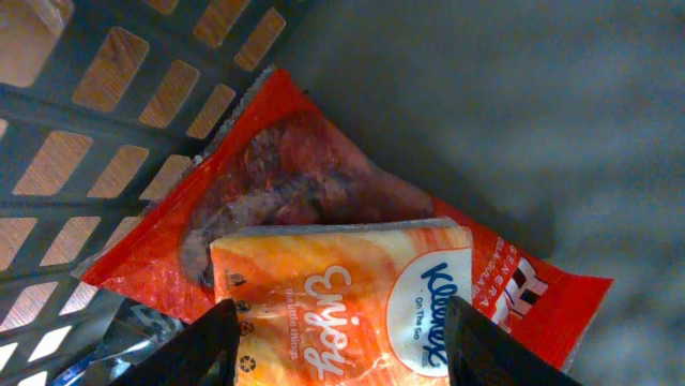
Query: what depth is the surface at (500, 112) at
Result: The distance from the camera to the surface at (500, 112) is 143 millimetres.
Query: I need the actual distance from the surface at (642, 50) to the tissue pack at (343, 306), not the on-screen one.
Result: The distance from the surface at (642, 50) to the tissue pack at (343, 306) is 144 millimetres.
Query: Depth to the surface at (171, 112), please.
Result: The distance between the lens and the surface at (171, 112) is 131 millimetres.
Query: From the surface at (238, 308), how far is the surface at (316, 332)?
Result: The vector from the surface at (238, 308) to the surface at (316, 332) has a length of 22 millimetres.
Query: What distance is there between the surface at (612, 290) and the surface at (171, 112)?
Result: Between the surface at (612, 290) and the surface at (171, 112), the distance is 185 millimetres.
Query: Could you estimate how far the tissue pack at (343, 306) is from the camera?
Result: Measured from the camera, the tissue pack at (343, 306) is 93 millimetres away.
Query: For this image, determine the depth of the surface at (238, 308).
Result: As far as I can tell, the surface at (238, 308) is 93 millimetres from the camera.
